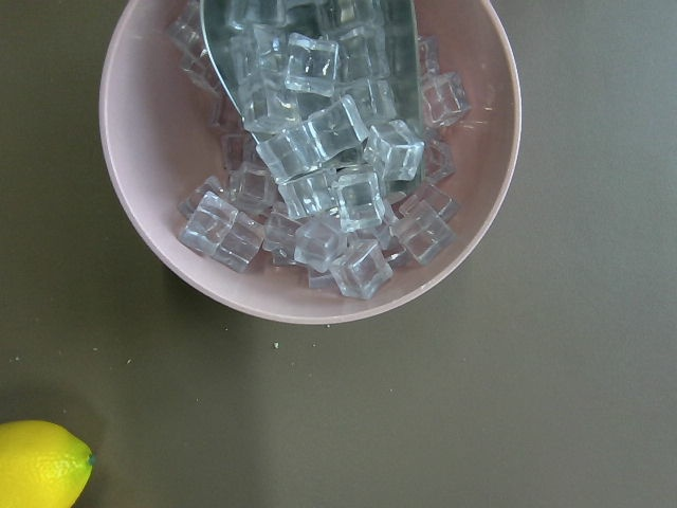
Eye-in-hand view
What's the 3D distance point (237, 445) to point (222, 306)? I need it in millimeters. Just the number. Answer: 96
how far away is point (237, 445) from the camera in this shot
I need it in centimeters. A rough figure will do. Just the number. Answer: 34
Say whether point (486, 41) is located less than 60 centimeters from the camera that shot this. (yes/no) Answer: yes
